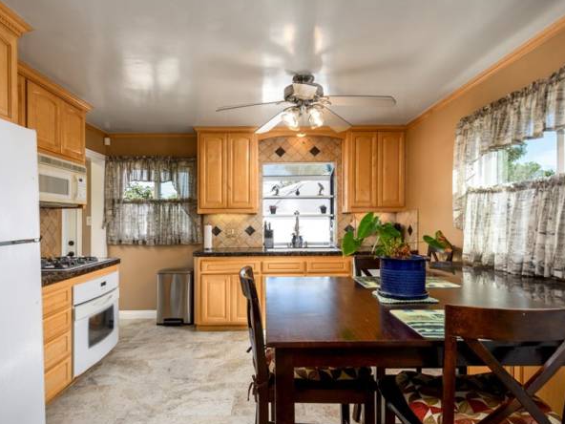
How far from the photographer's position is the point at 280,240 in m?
4.73

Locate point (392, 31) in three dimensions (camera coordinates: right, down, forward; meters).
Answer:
(0.67, -1.10, 2.15)

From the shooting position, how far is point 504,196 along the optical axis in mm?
2535

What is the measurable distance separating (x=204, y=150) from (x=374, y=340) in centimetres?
355

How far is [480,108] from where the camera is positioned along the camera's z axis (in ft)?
9.23

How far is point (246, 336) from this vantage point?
3799 millimetres

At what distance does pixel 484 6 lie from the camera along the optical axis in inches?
75.1

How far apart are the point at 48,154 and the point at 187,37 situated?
1.51 meters

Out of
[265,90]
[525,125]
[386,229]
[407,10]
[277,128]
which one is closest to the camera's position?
[386,229]

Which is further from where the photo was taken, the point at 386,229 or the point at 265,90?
the point at 265,90

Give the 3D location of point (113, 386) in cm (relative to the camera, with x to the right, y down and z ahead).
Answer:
(-131, 135, 259)

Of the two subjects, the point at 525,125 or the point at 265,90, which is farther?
the point at 265,90

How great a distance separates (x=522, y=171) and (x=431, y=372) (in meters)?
1.67

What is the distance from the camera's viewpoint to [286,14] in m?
1.92

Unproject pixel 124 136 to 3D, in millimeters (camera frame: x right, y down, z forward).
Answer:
(-2114, -1012, 4515)

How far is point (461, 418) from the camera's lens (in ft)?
3.83

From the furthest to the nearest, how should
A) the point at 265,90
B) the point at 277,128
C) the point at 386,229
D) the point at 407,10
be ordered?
1. the point at 277,128
2. the point at 265,90
3. the point at 407,10
4. the point at 386,229

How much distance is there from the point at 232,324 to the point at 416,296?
2.78 m

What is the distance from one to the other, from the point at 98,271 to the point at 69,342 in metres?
0.61

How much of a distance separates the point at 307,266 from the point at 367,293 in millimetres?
2187

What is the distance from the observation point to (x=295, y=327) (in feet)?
4.15

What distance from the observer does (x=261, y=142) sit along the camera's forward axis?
180 inches
